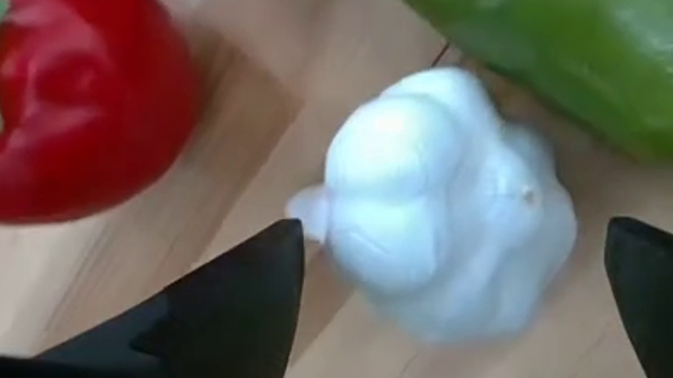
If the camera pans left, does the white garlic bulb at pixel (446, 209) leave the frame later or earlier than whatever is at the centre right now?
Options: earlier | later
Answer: earlier
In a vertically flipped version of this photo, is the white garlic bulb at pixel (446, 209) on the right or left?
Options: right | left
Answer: right
